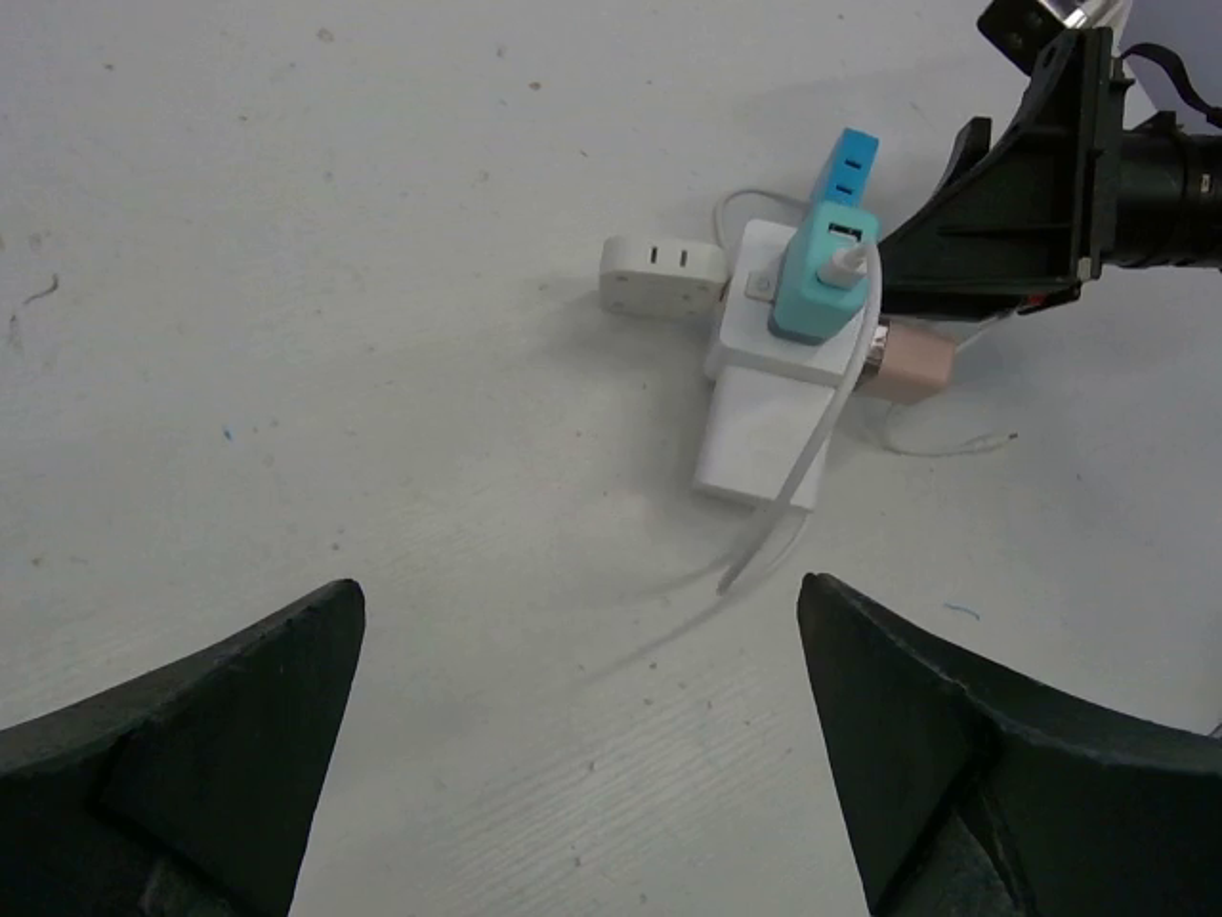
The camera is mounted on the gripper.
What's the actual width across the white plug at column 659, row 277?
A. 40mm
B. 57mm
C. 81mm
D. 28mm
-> B
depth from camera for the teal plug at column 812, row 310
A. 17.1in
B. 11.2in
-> B
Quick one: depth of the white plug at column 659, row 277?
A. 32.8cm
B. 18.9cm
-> A
